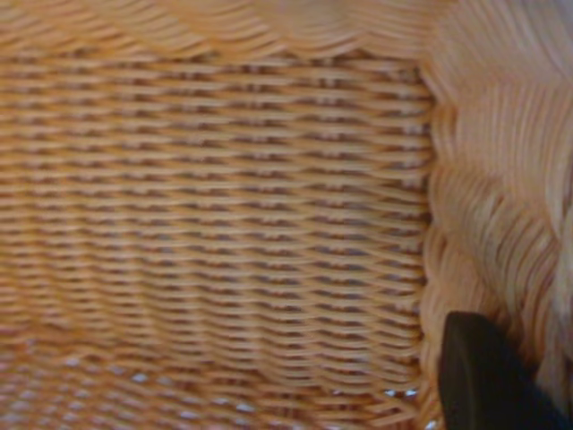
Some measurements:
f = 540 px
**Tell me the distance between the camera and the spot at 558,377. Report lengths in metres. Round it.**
0.11 m

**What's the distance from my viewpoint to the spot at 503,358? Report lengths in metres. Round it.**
0.10 m

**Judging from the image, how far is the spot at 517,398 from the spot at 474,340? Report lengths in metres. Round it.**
0.02 m

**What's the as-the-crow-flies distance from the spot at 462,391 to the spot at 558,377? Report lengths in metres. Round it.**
0.02 m

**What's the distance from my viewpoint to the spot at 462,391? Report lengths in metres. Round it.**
0.10 m

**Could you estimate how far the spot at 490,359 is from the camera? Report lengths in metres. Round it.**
0.10 m

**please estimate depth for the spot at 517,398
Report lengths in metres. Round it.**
0.09 m

